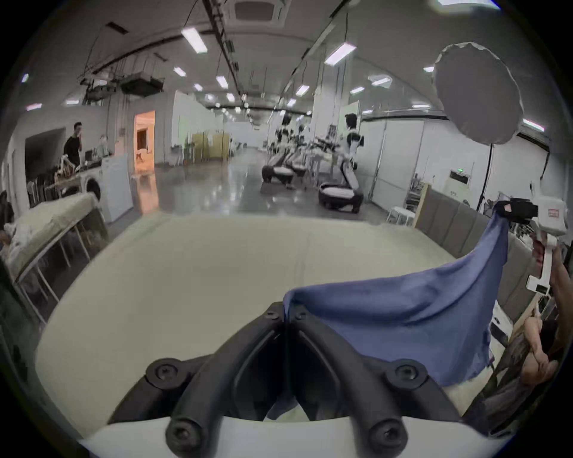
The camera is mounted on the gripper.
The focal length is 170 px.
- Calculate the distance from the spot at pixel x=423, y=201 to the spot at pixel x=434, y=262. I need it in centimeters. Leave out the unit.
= 60.7
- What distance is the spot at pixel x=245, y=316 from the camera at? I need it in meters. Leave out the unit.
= 0.401
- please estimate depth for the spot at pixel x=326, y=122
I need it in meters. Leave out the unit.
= 4.834
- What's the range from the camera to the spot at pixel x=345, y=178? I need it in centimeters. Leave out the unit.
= 252.5
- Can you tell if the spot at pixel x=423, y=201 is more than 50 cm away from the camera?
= yes
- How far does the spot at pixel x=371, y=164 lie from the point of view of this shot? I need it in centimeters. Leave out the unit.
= 320.8
